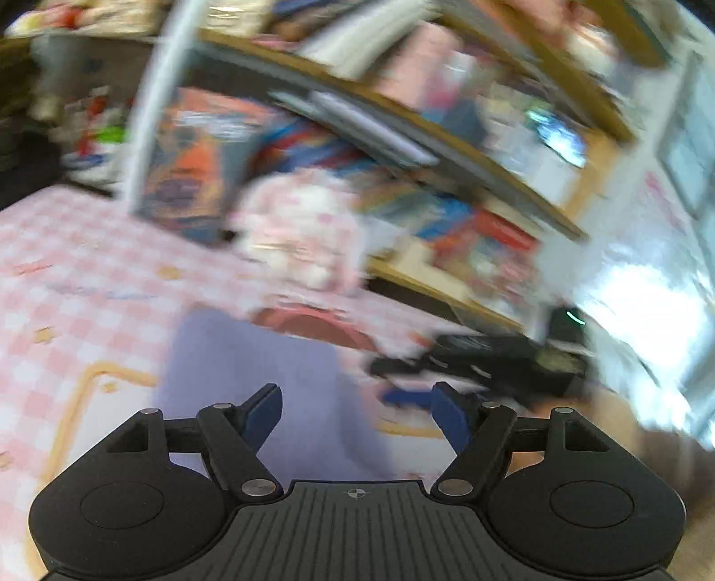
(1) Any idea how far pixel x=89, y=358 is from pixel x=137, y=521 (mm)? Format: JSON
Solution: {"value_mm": 281}
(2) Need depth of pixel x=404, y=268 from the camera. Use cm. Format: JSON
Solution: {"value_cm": 67.6}
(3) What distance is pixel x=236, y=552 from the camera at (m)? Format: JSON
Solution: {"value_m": 0.039}
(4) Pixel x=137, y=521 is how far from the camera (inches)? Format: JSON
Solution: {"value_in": 1.6}
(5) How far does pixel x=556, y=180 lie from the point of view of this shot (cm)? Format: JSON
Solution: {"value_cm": 58.0}
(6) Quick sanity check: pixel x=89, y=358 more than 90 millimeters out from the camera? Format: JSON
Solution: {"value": true}
